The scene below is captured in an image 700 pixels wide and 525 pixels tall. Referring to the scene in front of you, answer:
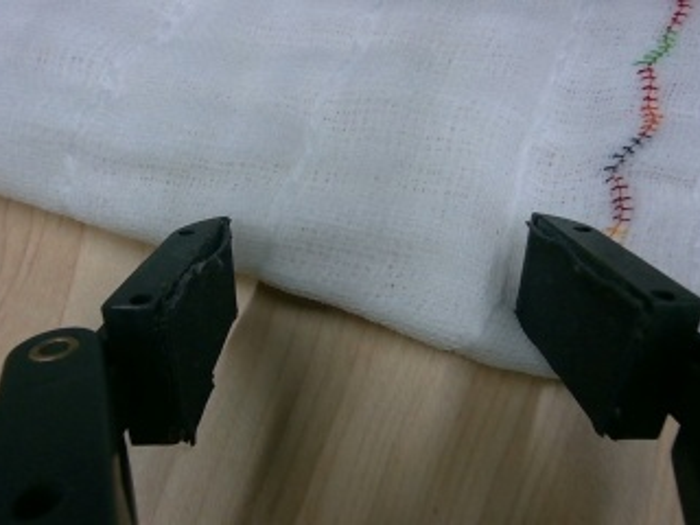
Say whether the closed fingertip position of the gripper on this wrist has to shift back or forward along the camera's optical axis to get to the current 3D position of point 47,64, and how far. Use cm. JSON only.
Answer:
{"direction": "forward", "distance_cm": 1.8}

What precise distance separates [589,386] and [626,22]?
9.7 cm

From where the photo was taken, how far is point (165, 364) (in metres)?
0.068

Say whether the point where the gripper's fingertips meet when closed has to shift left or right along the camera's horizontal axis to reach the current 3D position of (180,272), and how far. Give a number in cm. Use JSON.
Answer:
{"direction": "left", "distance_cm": 3.1}

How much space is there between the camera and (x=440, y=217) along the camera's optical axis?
10.6cm

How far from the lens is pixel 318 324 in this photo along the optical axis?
108 mm

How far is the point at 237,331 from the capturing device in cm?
10.8

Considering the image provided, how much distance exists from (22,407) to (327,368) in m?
0.060

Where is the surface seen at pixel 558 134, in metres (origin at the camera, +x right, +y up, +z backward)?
(0.050, 0.031, -0.114)

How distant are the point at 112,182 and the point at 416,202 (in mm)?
73

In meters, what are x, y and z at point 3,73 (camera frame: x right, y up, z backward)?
(-0.093, 0.051, -0.126)

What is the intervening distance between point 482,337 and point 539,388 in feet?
0.054

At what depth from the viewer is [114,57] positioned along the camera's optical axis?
126 millimetres

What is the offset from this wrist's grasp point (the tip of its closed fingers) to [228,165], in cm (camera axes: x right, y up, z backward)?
(-3.4, 1.9, -0.7)

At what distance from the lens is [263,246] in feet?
0.360

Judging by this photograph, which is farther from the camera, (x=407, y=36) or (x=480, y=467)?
(x=407, y=36)

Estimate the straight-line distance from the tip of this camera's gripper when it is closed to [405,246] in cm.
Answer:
0.9

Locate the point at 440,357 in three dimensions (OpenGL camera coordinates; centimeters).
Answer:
(2.0, -2.1, -10.5)

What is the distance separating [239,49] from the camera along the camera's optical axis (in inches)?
4.94

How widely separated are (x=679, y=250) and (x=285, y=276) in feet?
0.283

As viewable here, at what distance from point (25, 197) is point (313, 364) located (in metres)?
0.082

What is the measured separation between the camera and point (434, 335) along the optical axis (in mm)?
103

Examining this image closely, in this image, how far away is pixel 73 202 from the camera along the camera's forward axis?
114 mm
